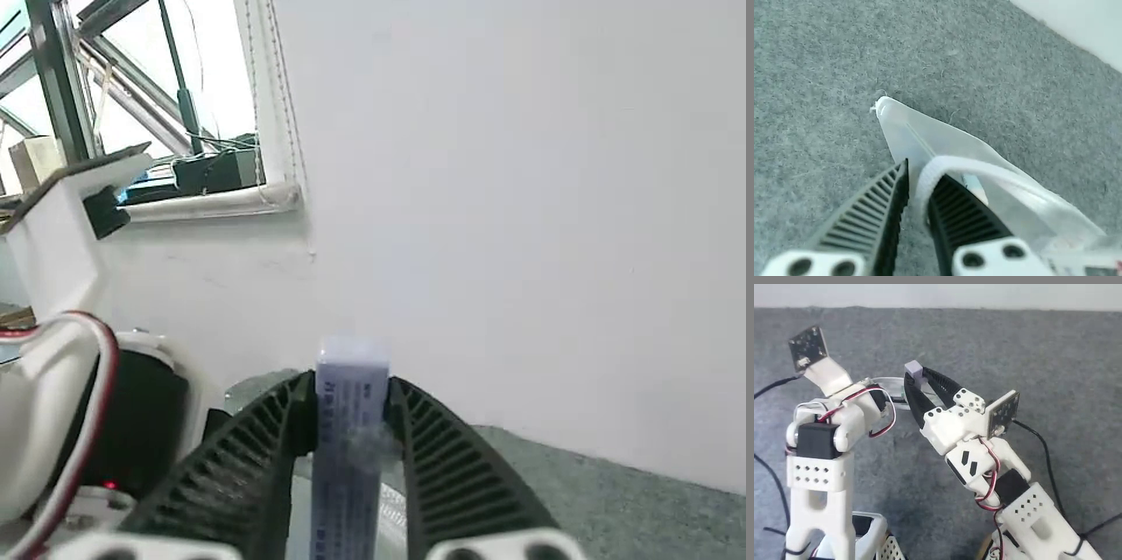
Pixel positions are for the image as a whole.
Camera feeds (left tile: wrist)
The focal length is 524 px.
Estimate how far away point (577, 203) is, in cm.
44.0
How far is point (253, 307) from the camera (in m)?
0.798
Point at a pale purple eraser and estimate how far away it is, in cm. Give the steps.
Pixel: (348, 468)
Edges: (316, 450), (381, 453)
Size in the image = √((381 − 316)² + (453 − 450)²) = 65 px
True size ≈ 1.6 cm
Distance from the camera = focal length × true size ÷ size in the image = 524 × 1.6 ÷ 65 = 12.9 cm
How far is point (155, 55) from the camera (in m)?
0.948
